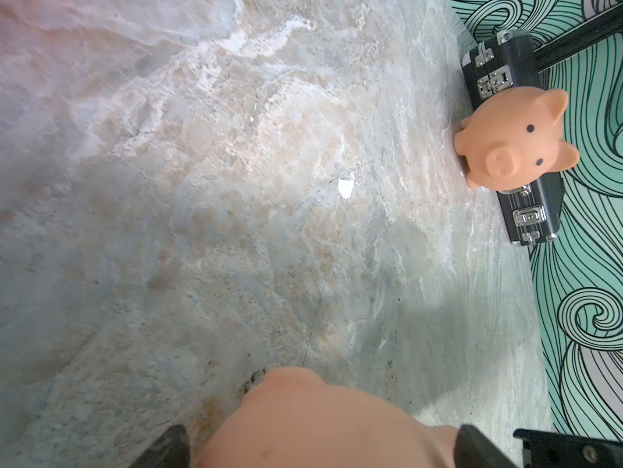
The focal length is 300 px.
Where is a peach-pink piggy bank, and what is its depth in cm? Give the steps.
Pixel: (512, 145)
Endpoints: (500, 91), (533, 180)
Size in pixels = sqrt((533 - 500)**2 + (180 - 91)**2) = 95 px
True size ~ 10.2 cm
Depth = focal length * true size / size in pixels = 300 * 10.2 / 95 = 32.2 cm
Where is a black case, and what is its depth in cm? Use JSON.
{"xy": [497, 66], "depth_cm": 40.6}
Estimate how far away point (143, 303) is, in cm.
11.6
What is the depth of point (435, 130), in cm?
32.9
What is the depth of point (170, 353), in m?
0.12
